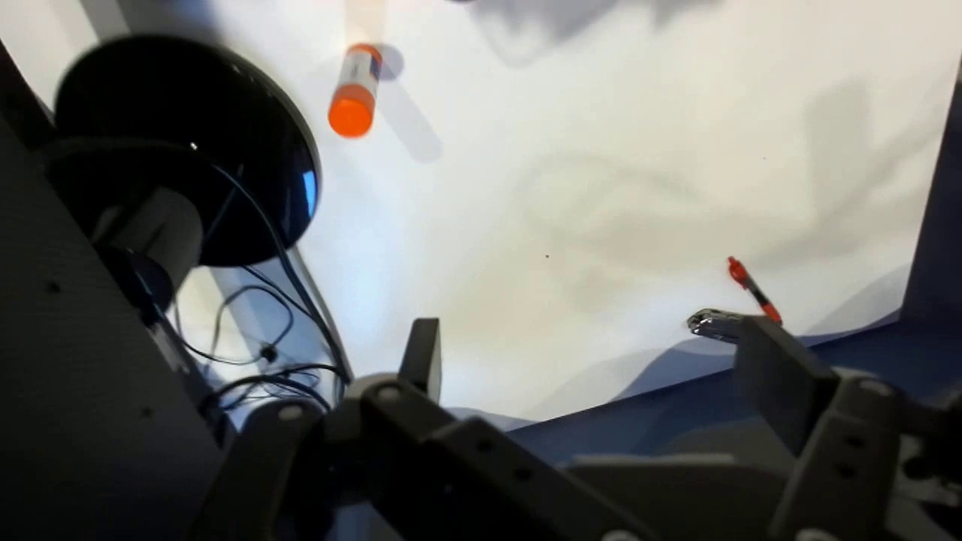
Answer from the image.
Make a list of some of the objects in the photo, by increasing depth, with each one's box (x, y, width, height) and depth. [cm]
- orange glue stick: [328, 44, 55, 94]; 33.0 cm
- black round base: [48, 36, 273, 230]; 39.1 cm
- red pen: [728, 256, 54, 69]; 57.9 cm

